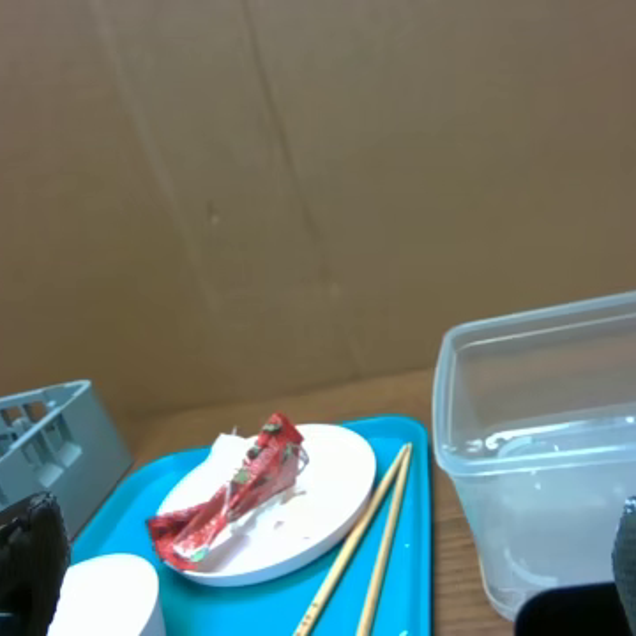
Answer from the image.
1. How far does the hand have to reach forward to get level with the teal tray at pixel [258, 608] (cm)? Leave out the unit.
18.6
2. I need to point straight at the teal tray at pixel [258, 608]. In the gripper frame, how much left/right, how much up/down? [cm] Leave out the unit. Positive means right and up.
-5.3, -25.7
